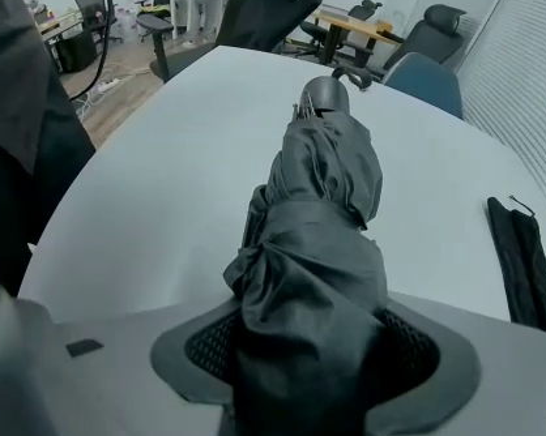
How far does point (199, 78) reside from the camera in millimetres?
276

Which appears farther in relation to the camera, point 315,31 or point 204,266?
point 315,31

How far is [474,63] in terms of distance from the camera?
0.440 meters

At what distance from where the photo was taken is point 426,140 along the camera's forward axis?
0.836 ft

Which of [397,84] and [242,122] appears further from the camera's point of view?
[397,84]

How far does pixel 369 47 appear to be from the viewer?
3.593 feet

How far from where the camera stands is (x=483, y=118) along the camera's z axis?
0.455 metres

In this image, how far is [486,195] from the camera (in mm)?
204

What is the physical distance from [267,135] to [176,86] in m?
0.180

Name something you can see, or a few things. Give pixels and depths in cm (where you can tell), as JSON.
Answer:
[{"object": "umbrella", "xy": [316, 214], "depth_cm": 8.3}, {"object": "pouch", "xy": [523, 260]}]

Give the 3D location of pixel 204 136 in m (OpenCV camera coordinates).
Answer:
(-0.080, -0.089, 0.212)

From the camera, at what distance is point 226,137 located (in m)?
0.213

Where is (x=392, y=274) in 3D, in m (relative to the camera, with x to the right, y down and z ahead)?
(0.101, 0.052, 0.150)

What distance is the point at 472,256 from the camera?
15.6cm

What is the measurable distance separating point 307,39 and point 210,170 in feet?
10.764

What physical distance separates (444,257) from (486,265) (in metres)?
0.075

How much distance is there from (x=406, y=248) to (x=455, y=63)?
3.968ft

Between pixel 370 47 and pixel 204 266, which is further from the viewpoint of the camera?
pixel 370 47
